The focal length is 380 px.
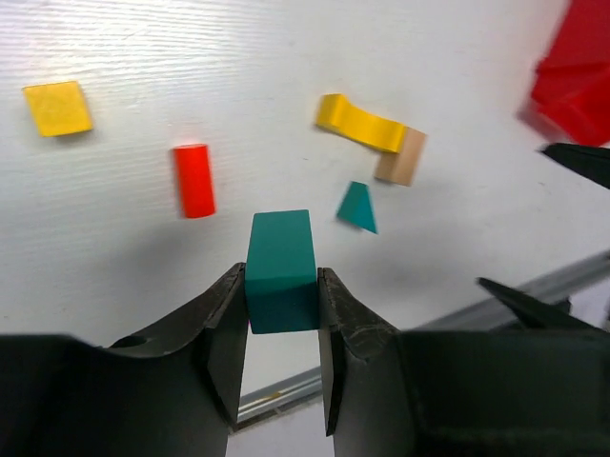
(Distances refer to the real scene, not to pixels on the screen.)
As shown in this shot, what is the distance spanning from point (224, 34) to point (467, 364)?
282 millimetres

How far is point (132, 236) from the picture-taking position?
272 millimetres

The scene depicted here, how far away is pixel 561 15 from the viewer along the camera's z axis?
16.13 inches

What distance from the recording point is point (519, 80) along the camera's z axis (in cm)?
40.8

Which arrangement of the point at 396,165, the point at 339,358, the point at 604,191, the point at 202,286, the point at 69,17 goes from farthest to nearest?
the point at 604,191 → the point at 396,165 → the point at 202,286 → the point at 69,17 → the point at 339,358

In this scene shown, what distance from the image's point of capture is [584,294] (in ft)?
2.015

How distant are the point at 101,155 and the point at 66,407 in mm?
254

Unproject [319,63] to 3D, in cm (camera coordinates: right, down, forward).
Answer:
(1.8, -13.5, 29.9)

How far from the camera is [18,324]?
9.97 inches

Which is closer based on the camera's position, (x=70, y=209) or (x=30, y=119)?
(x=30, y=119)

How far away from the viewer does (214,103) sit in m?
0.272

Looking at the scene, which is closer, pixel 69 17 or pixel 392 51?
pixel 69 17

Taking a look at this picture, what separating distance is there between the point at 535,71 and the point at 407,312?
1.006 feet

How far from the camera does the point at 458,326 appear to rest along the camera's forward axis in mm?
471

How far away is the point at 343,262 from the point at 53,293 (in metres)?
0.241

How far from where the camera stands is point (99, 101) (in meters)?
0.239

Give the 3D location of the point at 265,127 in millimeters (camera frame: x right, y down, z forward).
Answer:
(-25, -82, 293)
